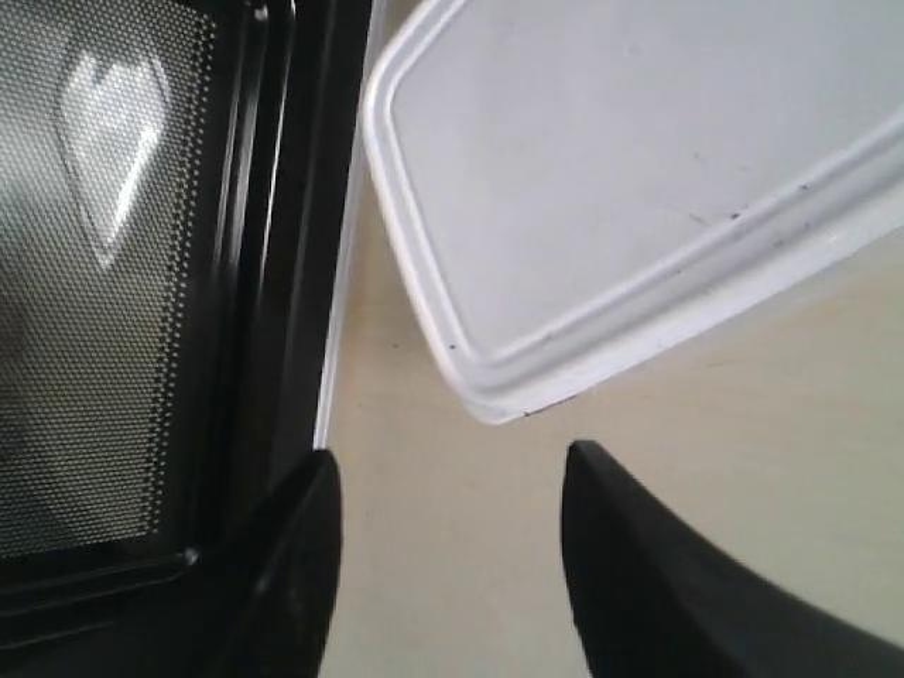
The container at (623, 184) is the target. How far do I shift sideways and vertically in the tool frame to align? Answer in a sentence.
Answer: It's 4.3 centimeters right and 4.2 centimeters up in the gripper's frame.
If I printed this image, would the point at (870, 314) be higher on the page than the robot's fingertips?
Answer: Yes.
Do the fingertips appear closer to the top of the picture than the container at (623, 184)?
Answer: No.
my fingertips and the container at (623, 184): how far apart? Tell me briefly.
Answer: roughly 9.6 centimeters
